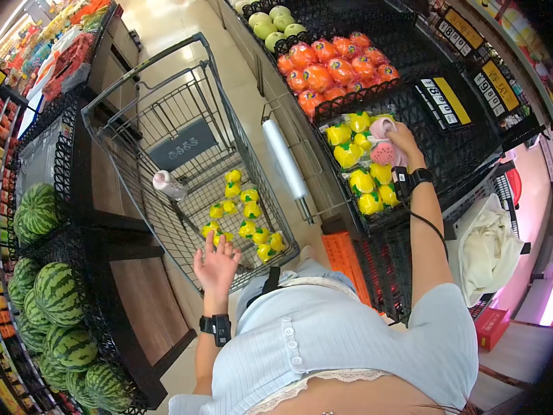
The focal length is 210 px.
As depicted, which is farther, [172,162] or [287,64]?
[172,162]

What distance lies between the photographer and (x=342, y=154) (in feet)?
1.756

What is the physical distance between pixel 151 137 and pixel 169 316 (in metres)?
0.986

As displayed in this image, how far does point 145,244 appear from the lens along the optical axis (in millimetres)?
1116

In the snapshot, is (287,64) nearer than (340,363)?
No

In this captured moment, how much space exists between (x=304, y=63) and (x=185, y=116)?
46.6 cm

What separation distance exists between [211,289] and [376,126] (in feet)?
1.828

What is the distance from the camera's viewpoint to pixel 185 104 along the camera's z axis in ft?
2.155

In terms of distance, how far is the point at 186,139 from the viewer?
0.764m

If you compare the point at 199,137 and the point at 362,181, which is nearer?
the point at 362,181

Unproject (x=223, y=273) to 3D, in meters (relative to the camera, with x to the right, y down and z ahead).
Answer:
(-0.113, 0.142, 0.431)

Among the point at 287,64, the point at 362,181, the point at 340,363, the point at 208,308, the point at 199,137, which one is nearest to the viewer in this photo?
the point at 340,363

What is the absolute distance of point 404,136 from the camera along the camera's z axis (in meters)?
0.442

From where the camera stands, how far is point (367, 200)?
51.8cm

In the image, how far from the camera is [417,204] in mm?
356

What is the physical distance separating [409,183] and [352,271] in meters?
0.710

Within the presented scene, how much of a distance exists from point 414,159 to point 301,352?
1.454ft

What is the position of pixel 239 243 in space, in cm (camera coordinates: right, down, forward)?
(-16.1, 15.6, 90.8)

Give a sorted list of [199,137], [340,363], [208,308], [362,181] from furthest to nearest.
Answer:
[199,137], [362,181], [208,308], [340,363]

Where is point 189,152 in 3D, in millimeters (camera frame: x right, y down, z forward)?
(-359, -232, 813)

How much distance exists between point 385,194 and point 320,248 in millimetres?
928

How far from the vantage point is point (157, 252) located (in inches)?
47.87

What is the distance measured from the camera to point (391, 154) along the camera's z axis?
0.463 metres
